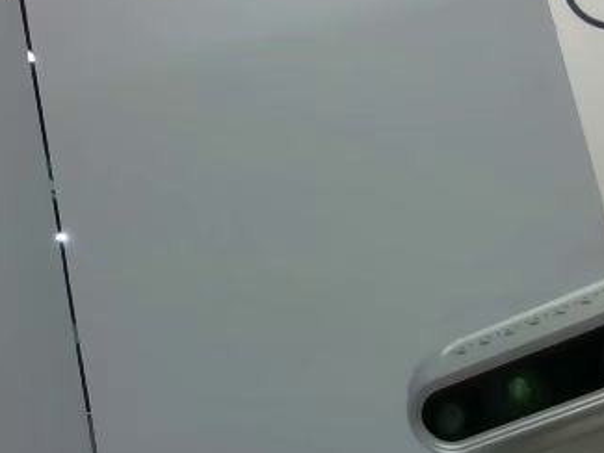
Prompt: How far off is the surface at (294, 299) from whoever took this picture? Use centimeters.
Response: approximately 85.9cm

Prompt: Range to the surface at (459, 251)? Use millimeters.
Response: approximately 828mm

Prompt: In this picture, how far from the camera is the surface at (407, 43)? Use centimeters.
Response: approximately 87.1cm

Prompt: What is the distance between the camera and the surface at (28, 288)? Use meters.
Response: approximately 0.858m

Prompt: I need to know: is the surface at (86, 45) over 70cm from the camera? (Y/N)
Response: Y

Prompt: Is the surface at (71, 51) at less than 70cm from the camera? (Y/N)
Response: N

